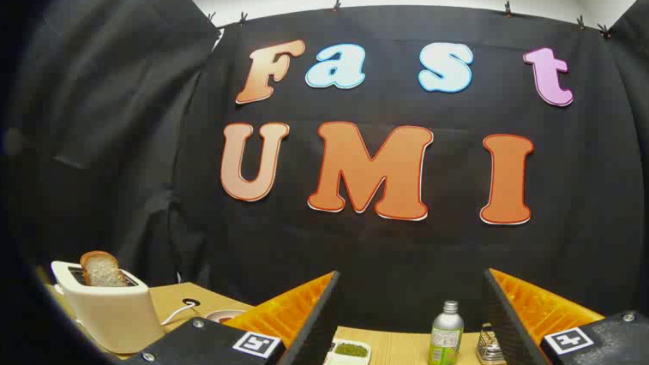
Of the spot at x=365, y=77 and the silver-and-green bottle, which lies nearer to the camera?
silver-and-green bottle
